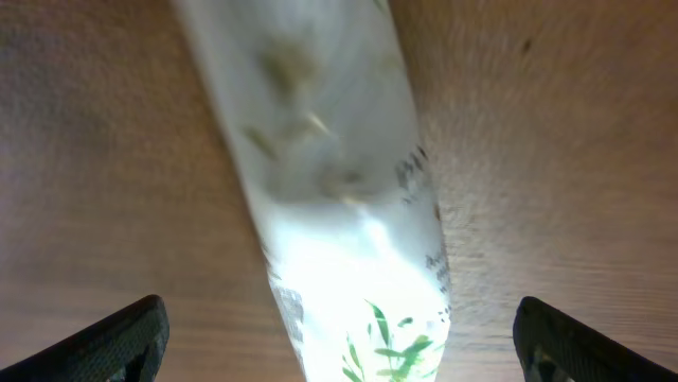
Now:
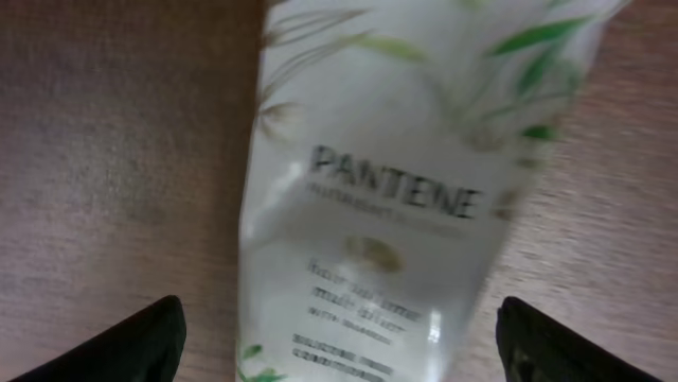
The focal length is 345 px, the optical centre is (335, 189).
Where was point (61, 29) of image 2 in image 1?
out of view
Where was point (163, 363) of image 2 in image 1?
on the gripper
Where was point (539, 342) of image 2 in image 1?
on the gripper
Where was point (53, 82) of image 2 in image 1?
out of view
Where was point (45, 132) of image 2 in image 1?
out of view
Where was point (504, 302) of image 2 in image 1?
on the gripper
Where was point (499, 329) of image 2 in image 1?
on the gripper
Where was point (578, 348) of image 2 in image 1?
on the gripper
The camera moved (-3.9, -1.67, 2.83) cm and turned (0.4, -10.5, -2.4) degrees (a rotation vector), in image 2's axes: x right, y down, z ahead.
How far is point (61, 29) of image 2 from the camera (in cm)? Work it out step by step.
Same point in image 1: out of view, so can't triangulate
Estimated depth: about 9.1 cm
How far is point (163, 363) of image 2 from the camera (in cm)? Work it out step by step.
Same point in image 1: it moves with the camera, so can't triangulate
Estimated depth: about 8.5 cm
